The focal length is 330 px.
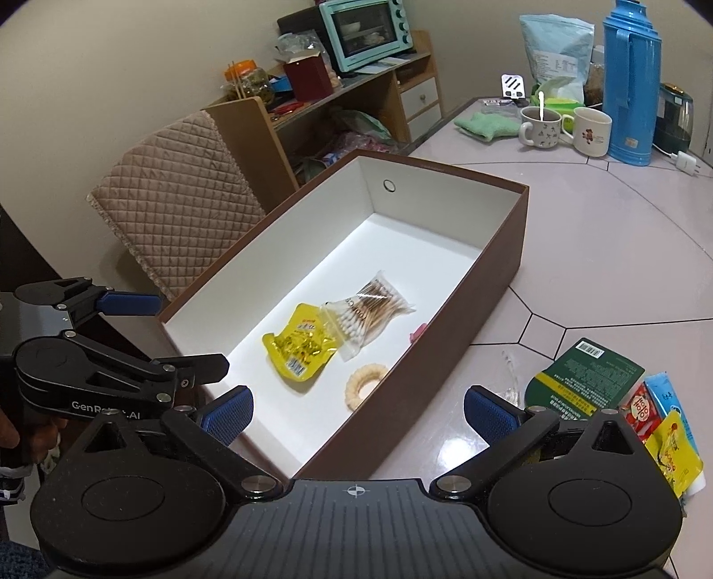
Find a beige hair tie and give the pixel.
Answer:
(363, 379)

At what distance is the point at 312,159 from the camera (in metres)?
1.059

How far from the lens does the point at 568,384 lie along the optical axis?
0.256 m

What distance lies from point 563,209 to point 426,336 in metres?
0.368

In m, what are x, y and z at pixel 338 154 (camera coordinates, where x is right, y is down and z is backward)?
(-0.042, -0.558, -1.107)

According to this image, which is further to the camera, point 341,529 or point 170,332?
point 170,332

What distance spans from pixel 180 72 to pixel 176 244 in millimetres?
605

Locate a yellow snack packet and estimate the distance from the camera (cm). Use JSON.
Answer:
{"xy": [301, 346], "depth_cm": 36.0}

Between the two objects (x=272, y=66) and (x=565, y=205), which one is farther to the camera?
(x=272, y=66)

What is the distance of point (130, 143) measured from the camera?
786 mm

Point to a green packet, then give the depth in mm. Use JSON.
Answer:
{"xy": [584, 379], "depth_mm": 249}

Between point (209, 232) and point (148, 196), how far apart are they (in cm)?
22.3

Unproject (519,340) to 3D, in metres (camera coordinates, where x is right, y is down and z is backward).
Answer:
(0.178, 0.033, -0.317)

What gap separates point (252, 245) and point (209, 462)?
33.5 centimetres

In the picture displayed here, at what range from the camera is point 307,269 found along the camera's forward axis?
44.8 centimetres

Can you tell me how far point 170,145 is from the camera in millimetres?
726

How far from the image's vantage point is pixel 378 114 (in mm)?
1152

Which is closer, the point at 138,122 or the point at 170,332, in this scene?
the point at 170,332

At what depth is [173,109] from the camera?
32.69 inches

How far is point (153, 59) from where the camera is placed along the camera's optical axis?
69.1 centimetres
